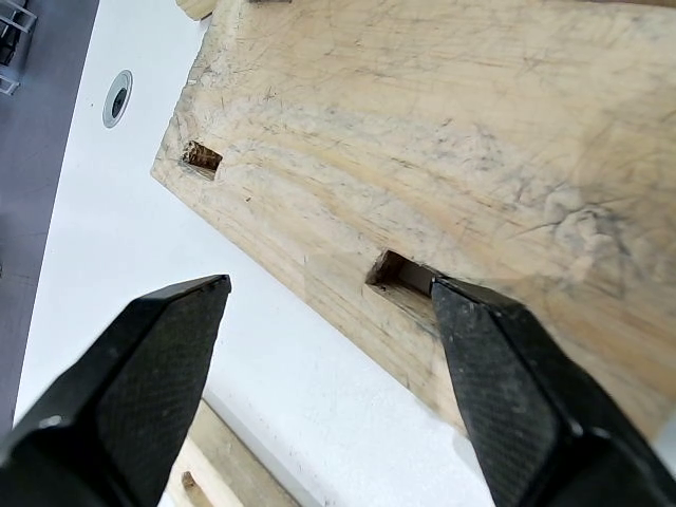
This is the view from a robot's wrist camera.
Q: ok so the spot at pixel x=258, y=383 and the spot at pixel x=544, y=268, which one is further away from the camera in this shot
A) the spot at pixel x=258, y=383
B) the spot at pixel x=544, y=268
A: A)
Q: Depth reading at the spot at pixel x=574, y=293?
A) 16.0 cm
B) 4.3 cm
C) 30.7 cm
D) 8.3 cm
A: D)
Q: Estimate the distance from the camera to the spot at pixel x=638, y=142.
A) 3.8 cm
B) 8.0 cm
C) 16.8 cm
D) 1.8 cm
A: B)
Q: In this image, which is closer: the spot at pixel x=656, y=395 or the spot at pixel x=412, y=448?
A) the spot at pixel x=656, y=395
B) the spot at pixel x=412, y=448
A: A)
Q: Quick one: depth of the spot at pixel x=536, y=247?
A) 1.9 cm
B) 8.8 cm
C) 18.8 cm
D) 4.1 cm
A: B)
